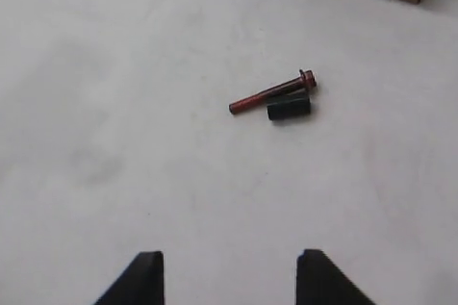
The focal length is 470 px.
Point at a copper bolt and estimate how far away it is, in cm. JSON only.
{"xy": [305, 82], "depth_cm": 37.0}
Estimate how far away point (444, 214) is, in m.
0.310
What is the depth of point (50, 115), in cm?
43.9
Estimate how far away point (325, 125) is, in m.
0.364
